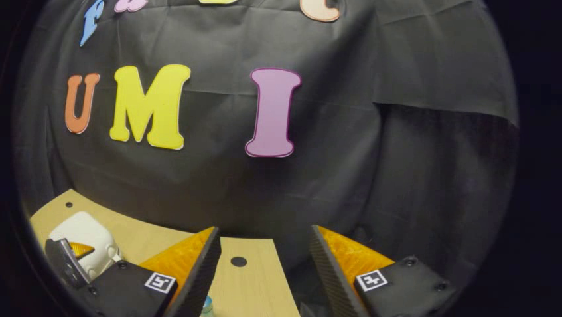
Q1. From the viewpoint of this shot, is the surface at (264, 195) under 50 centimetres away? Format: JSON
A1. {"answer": false}

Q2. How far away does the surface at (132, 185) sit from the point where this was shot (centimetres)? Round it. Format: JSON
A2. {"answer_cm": 68}

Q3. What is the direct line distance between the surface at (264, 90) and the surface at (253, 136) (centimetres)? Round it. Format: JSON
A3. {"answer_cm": 17}

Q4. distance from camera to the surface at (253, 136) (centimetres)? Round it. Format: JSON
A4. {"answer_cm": 69}

